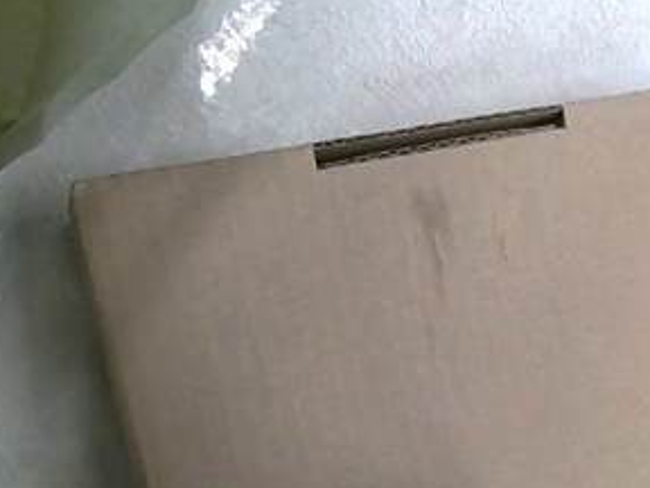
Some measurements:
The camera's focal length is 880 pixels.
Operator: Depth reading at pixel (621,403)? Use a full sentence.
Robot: Measured from the camera, pixel (621,403) is 166 mm away.
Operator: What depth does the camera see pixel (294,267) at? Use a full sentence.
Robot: The depth at pixel (294,267) is 154 mm.
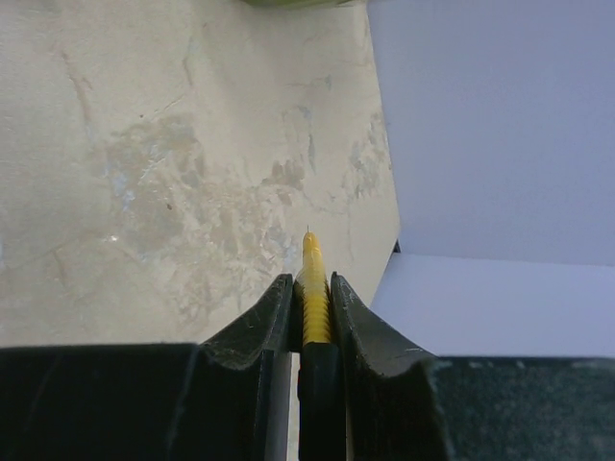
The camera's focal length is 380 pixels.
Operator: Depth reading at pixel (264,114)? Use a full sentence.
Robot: Measured from the camera, pixel (264,114) is 328 mm away.
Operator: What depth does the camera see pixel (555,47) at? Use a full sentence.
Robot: The depth at pixel (555,47) is 470 mm.
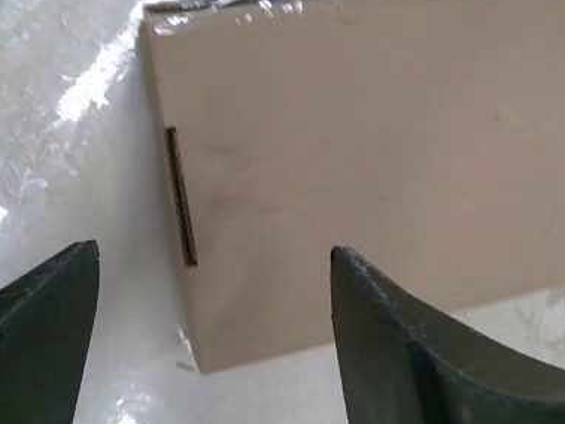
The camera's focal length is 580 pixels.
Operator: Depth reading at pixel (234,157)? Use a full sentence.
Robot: Measured from the camera, pixel (234,157) is 208 mm away.
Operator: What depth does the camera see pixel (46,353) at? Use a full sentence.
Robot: The depth at pixel (46,353) is 108 mm.
